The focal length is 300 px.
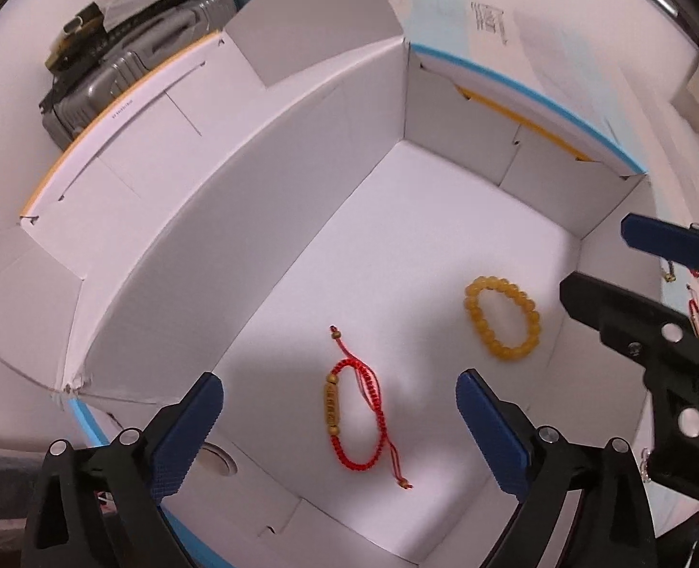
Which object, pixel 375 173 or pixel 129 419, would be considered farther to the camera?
pixel 375 173

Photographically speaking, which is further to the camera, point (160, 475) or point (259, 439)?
point (259, 439)

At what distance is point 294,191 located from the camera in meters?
0.190

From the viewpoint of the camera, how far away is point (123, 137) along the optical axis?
22.8 cm

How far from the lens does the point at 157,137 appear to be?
259 mm

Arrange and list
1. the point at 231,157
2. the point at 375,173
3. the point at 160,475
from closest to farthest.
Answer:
1. the point at 160,475
2. the point at 231,157
3. the point at 375,173

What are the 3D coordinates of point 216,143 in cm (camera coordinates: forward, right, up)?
(31.1, -16.2, 17.7)

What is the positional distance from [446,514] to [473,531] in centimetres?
3.0

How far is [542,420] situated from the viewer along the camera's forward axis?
0.514 ft

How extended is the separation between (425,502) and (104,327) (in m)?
0.227

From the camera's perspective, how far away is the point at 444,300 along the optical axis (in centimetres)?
22.1

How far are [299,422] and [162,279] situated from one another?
133 millimetres

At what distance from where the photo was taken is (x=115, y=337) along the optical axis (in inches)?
4.38

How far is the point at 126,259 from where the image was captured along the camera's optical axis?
268mm

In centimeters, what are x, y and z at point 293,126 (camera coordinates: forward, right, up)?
(15.3, -3.2, 9.2)

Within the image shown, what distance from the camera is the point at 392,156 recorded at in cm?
28.0

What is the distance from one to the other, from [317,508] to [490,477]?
129 mm

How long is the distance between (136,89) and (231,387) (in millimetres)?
342

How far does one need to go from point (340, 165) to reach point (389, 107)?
0.079 m

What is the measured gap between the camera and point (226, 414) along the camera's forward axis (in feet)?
0.639

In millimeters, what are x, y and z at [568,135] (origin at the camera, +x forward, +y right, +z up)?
(165, 175, 120)

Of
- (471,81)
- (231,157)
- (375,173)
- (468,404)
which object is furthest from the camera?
(375,173)

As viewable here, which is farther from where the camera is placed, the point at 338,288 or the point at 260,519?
the point at 338,288
